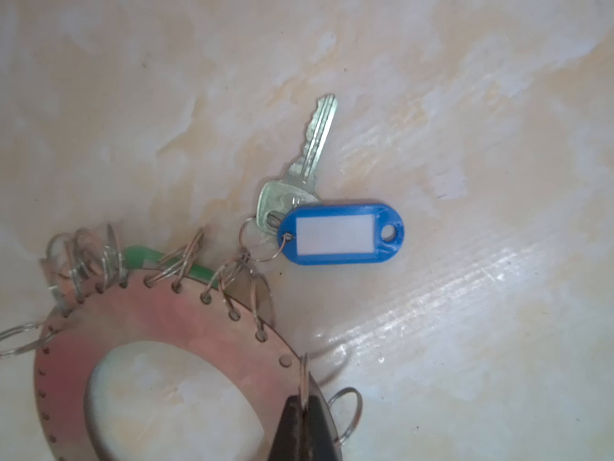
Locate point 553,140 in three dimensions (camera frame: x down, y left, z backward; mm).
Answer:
(-31, -90, -115)

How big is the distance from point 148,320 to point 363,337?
0.289ft

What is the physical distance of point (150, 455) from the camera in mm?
145

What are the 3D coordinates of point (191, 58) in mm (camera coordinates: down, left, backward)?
(-60, 43, -115)

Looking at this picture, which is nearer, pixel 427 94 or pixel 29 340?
pixel 427 94

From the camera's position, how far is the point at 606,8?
10.7 cm

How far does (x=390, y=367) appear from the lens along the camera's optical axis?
0.436 feet

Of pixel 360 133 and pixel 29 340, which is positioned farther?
pixel 29 340

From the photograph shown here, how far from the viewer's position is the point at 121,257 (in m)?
0.127

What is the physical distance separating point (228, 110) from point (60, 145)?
69 mm

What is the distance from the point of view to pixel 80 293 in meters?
0.126

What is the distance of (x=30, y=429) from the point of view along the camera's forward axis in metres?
0.146

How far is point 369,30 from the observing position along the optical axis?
111 mm

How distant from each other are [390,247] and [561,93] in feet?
0.258

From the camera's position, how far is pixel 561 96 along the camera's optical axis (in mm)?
113

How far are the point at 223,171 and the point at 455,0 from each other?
101 mm

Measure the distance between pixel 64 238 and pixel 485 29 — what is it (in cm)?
18.0

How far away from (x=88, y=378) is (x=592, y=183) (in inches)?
8.60

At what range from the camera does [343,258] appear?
0.402 feet

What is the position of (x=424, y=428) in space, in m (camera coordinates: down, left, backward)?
(0.081, -0.052, -0.137)
